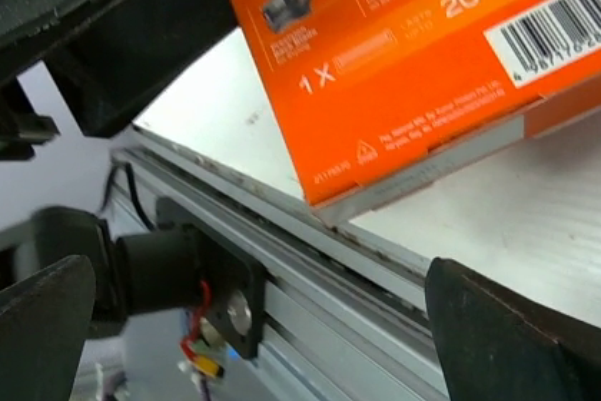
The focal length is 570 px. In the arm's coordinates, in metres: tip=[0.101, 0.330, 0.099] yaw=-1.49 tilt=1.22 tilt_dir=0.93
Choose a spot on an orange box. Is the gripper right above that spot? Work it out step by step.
Orange box: pixel (440, 7)
Going straight down, the gripper lands at: (506, 223)
Gap right in the picture ≈ 0.009 m, after correcting for the viewing angle (in raw pixels, the point is left of the landing spot)
Gap up in the picture ≈ 0.067 m
Picture right, in the arm's axes = (cos(yaw), sin(yaw)) = (cos(-1.49), sin(-1.49)) = (0.081, -0.997)
Picture up, in the arm's axes = (-sin(yaw), cos(yaw)) = (0.997, 0.081)
Move = gap right × picture right + gap up × picture up = 0.009 × (0.081, -0.997) + 0.067 × (0.997, 0.081) = (0.068, -0.004) m
New position = tip + move = (0.101, 0.330) + (0.068, -0.004) = (0.169, 0.326) m
Length of the move = √(0.068² + (-0.004)²) = 0.068 m
Lined up (within 0.02 m)? 0.068 ≥ 0.02, so no
